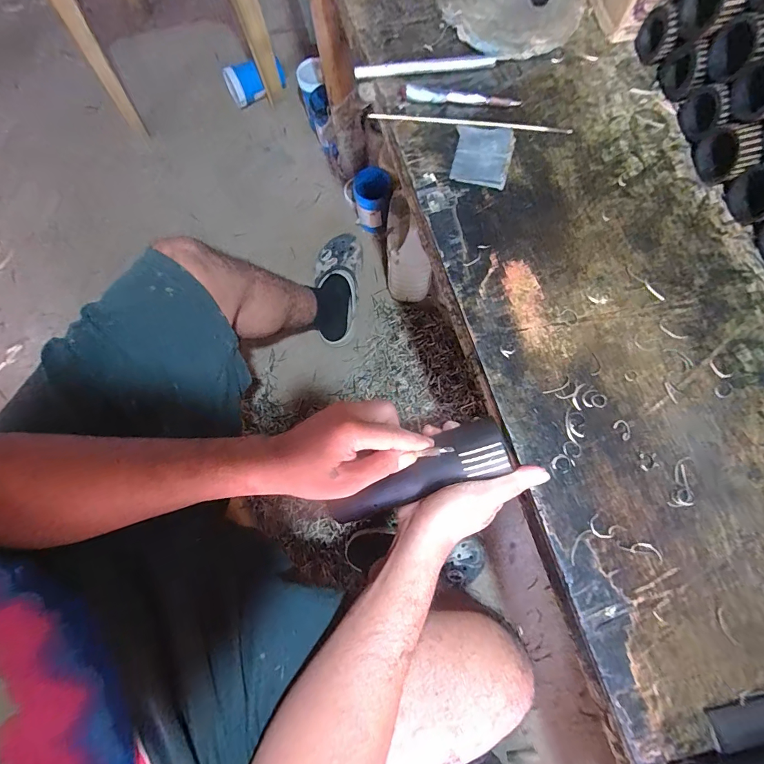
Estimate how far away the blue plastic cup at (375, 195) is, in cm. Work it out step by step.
Opposite edges: (380, 167), (365, 230)
True size parallel to the image plane ~ 15.6 cm
Size in pixels = sqrt((380 - 365)**2 + (230 - 167)**2) = 65 px
Focal length ~ 400 px
Distance from the camera = focal length * true size / size in pixels = 400 * 15.6 / 65 = 96.0 cm
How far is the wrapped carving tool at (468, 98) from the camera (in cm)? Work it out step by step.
Opposite edges: (400, 90), (519, 106)
True size parallel to the image plane ~ 13.7 cm
Size in pixels = sqrt((519 - 400)**2 + (106 - 90)**2) = 120 px
Distance from the camera = focal length * true size / size in pixels = 400 * 13.7 / 120 = 45.7 cm
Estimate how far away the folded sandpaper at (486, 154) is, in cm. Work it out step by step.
Opposite edges: (487, 129), (477, 186)
True size parallel to the image plane ~ 6.4 cm
Size in pixels = sqrt((487 - 477)**2 + (186 - 129)**2) = 58 px
Distance from the camera = focal length * true size / size in pixels = 400 * 6.4 / 58 = 44.1 cm
